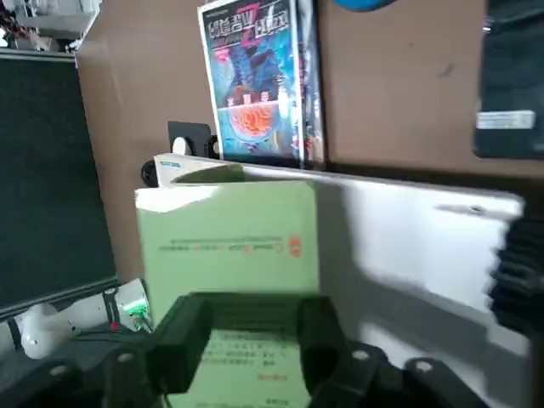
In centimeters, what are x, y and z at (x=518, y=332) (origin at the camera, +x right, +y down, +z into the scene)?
(8.5, 4.4, 11.4)

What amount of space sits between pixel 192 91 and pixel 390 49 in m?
0.412

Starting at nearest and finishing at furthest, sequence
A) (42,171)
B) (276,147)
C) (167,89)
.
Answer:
(276,147) → (167,89) → (42,171)

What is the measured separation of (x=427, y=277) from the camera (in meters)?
0.147

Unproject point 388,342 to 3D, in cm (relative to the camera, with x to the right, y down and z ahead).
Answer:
(6.2, 7.4, 17.8)

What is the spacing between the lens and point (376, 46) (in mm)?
280

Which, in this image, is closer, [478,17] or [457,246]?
[457,246]

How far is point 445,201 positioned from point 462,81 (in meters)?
0.140

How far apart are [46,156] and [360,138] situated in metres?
1.779

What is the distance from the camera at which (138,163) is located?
3.285 feet

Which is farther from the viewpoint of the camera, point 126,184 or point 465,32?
point 126,184

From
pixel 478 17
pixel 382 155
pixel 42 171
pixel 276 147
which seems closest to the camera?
pixel 478 17

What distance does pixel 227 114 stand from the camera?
428mm

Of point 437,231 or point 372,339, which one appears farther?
point 372,339

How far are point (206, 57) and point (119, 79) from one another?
0.723 m

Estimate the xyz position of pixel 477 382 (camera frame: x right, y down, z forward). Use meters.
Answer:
(0.085, 0.074, 0.137)

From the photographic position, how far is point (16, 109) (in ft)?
4.976

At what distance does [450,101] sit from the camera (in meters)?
0.239

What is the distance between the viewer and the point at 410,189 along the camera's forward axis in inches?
5.96

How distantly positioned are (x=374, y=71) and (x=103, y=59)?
45.17 inches

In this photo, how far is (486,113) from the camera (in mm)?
215

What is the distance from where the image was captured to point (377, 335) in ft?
0.608

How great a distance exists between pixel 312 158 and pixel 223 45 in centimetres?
18.5
